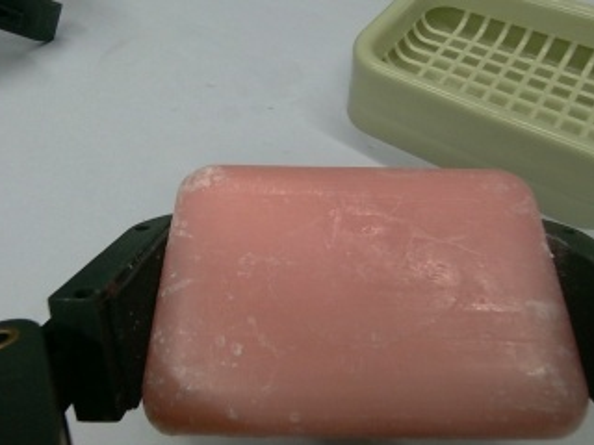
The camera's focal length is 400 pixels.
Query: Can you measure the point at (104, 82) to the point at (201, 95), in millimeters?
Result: Roughly 56 mm
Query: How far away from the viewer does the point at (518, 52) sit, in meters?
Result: Roughly 0.176 m
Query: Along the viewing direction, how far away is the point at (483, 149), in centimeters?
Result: Roughly 14.6 cm
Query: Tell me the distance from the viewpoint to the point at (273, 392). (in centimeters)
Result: Roughly 6.2 cm
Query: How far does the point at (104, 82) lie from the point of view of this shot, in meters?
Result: Roughly 0.217 m
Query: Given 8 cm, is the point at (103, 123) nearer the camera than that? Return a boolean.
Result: False
